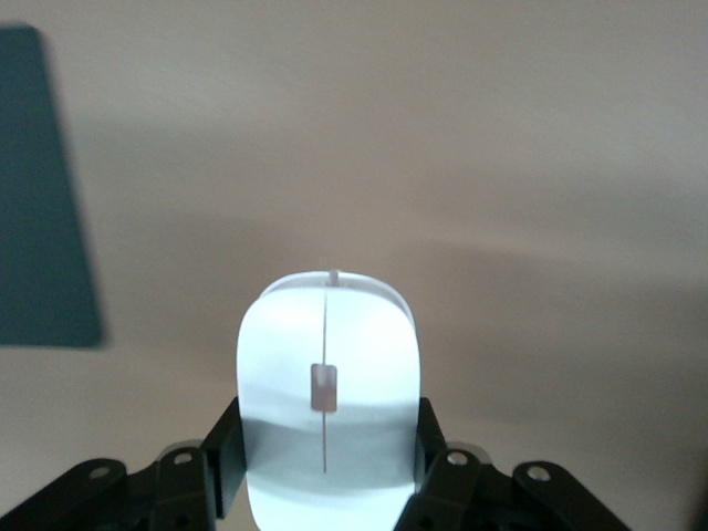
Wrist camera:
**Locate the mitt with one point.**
I can't see the mitt here.

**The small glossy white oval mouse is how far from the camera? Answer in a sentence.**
Its depth is about 0.126 metres.

